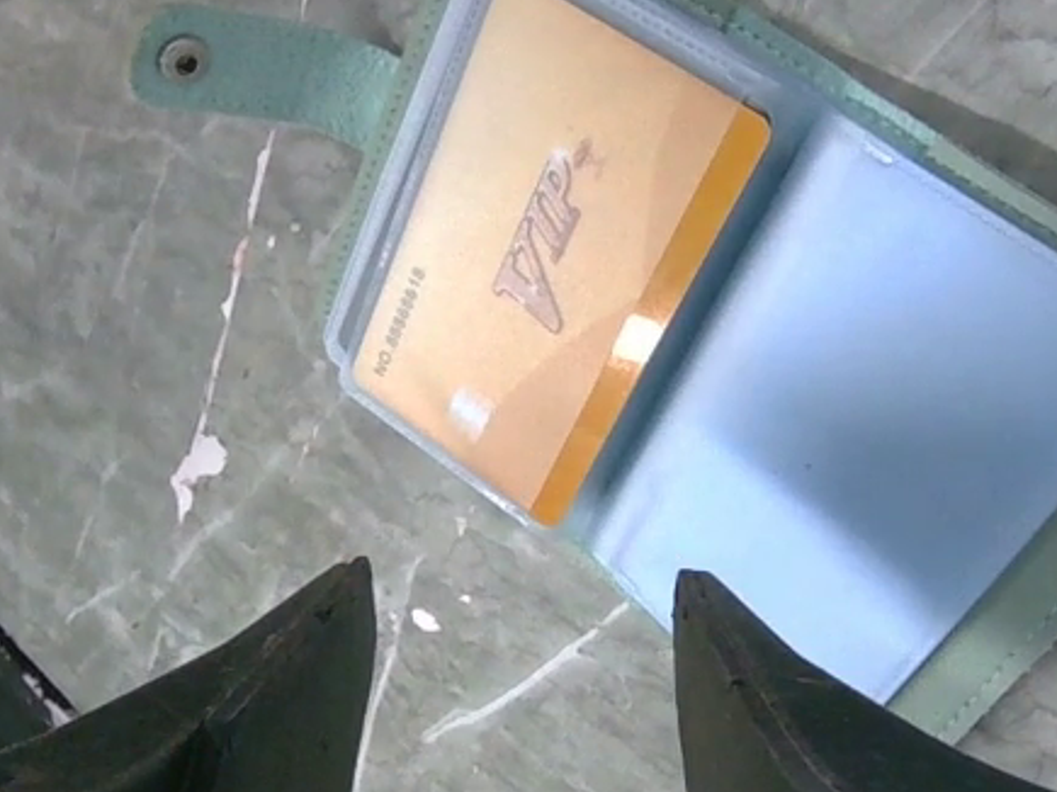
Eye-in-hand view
Give an estimate of the overall length of the orange-yellow credit card at (594, 163). Round it.

8 cm

How far does the camera sit from the green strap at (219, 61)? Round it.

24 cm

Along the viewing direction, how far away is the card holder at (907, 402)? Round it.

16 cm

